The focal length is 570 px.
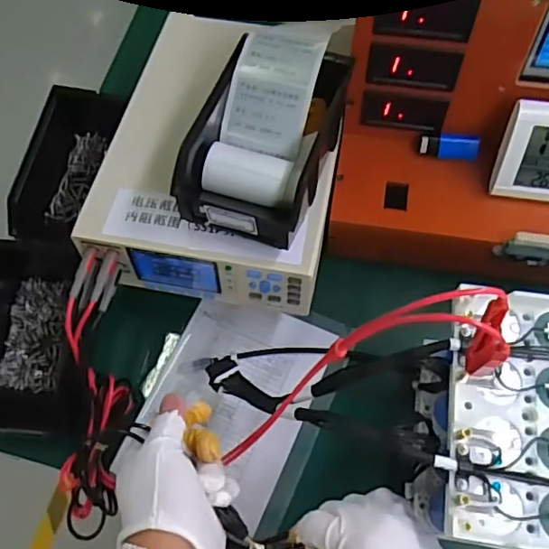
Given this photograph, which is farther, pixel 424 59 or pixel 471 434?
pixel 424 59

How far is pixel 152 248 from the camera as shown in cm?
49.5

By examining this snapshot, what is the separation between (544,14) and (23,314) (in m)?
0.558

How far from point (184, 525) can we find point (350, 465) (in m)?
0.191

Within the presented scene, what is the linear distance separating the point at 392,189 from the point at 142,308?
283 mm

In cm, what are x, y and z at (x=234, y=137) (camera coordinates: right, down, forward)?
(-3.5, -12.1, 49.9)

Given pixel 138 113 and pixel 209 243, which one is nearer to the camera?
pixel 209 243

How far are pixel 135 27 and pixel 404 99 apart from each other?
40.5cm

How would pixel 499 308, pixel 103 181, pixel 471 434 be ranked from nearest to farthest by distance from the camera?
pixel 499 308, pixel 471 434, pixel 103 181

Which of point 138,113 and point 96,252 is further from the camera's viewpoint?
point 138,113

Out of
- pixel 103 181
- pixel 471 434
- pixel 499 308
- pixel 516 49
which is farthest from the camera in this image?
pixel 103 181

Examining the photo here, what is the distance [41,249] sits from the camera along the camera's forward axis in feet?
2.215

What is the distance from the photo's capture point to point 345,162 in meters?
0.562

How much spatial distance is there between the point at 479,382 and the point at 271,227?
0.636 feet

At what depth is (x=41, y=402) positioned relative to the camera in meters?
0.560

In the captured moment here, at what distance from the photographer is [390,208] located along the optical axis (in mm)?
544

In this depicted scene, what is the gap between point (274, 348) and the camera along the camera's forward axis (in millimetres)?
585

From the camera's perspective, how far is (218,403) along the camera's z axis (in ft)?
1.828

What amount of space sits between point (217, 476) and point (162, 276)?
20.0 cm

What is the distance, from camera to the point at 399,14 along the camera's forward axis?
46.6cm

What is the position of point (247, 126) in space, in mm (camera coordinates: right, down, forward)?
(-23, -129, 495)

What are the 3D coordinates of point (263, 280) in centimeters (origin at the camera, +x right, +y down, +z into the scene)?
(-1.0, 0.5, 49.0)

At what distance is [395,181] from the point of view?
0.552m
